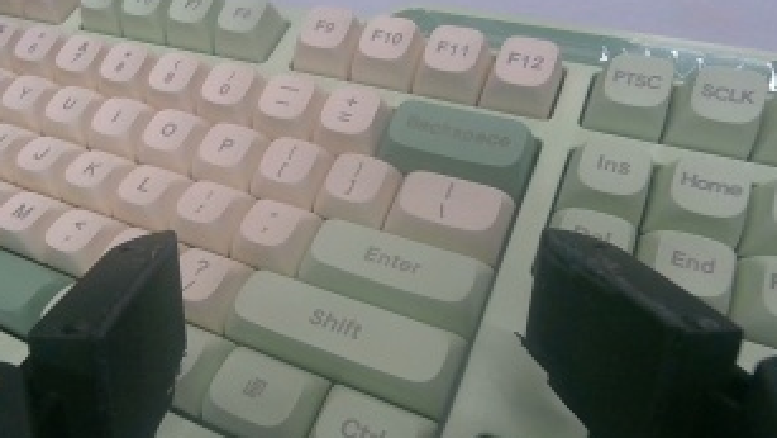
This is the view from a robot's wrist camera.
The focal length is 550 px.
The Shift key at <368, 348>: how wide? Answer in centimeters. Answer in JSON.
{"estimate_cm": 1.7}
